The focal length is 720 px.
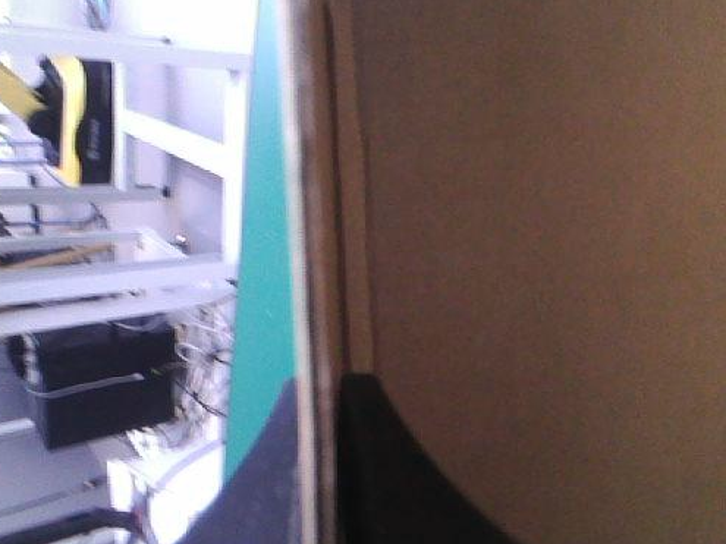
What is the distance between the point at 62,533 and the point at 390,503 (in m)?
1.397

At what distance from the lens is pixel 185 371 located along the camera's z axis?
6.851 feet

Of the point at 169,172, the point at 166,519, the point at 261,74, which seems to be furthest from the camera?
the point at 169,172

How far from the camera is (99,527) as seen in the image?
1.326 m

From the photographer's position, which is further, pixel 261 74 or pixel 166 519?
pixel 166 519

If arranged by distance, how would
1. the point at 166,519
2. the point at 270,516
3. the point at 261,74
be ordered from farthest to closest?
the point at 166,519, the point at 261,74, the point at 270,516

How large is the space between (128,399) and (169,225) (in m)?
0.560

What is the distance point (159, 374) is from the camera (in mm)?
2054

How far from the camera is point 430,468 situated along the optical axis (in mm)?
89

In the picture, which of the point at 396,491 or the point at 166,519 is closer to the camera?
the point at 396,491

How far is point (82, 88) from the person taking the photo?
2079 millimetres

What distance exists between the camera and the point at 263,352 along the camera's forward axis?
1.851 feet

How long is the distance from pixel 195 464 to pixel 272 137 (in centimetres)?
108.2

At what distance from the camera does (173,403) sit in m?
2.132

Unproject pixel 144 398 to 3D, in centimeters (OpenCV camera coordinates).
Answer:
(-62.4, 36.0, 206.5)

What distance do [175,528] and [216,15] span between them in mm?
1216

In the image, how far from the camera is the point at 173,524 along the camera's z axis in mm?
1299

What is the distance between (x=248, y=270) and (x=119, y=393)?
5.208 ft

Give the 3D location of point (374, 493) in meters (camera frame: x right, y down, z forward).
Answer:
(0.001, 0.025, 0.083)

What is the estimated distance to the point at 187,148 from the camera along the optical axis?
6.472ft

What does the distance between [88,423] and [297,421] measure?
2.068 meters

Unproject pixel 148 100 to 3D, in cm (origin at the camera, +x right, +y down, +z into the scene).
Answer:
(-69.3, -55.7, 230.1)
